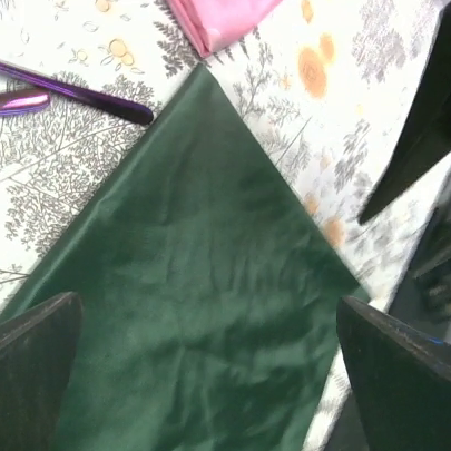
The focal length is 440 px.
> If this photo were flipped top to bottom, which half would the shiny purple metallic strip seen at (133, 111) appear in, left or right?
left
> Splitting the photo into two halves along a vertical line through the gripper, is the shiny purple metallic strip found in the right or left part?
left
